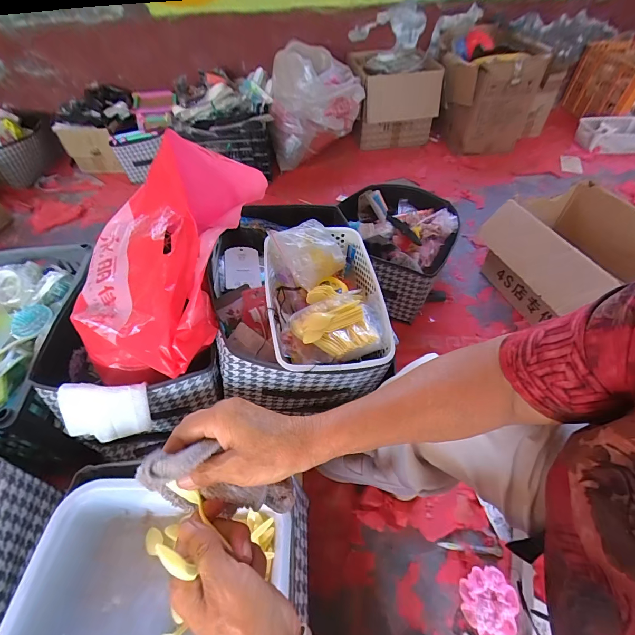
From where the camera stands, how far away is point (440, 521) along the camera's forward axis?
0.667 meters

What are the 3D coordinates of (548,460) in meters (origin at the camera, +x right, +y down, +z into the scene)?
(0.227, 0.141, 0.329)

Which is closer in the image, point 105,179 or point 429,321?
point 429,321

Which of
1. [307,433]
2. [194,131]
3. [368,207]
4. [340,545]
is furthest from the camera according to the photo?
[194,131]

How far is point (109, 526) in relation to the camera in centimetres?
45.2

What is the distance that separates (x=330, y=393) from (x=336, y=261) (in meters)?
0.247

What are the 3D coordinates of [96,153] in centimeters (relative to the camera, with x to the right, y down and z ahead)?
(-95.9, -71.4, 144.9)

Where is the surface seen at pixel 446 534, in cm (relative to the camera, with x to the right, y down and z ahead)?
(25.5, 42.7, 65.7)

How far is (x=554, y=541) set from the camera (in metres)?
0.260

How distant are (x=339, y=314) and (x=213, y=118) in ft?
3.914

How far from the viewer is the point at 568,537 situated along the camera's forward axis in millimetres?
243

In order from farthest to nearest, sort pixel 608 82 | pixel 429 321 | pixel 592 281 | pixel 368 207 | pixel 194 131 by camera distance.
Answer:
pixel 608 82 > pixel 194 131 > pixel 368 207 > pixel 429 321 > pixel 592 281

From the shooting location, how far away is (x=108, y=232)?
557 millimetres

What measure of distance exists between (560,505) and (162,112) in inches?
68.80

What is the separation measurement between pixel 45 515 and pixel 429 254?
1.000 metres

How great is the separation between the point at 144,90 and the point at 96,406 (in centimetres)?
165.2

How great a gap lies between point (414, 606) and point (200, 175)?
0.823 m

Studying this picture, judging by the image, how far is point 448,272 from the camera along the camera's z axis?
1.125 meters

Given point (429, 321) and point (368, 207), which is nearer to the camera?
point (429, 321)

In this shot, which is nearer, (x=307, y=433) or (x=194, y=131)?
(x=307, y=433)

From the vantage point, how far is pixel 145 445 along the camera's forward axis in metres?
0.689

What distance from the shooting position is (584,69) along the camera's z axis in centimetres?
202.7

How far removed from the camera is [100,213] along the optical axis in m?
1.303
